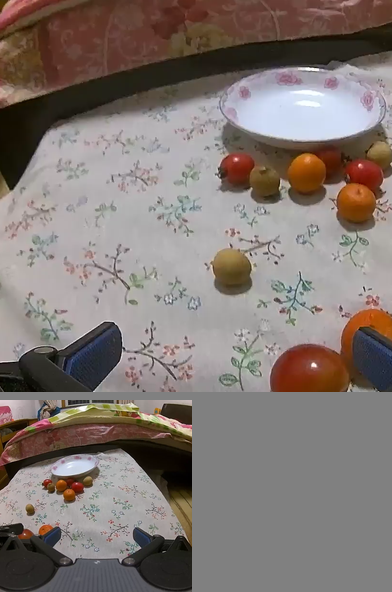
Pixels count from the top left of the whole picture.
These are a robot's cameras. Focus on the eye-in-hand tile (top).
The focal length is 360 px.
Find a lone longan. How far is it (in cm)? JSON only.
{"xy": [232, 266], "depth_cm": 23.7}
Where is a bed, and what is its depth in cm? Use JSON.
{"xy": [240, 8], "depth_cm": 41.4}
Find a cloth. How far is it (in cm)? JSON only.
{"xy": [145, 220], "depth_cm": 29.7}
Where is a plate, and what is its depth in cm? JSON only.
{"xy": [303, 107], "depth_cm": 39.5}
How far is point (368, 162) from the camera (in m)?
0.290
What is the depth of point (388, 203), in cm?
28.9
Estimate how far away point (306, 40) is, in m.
0.455
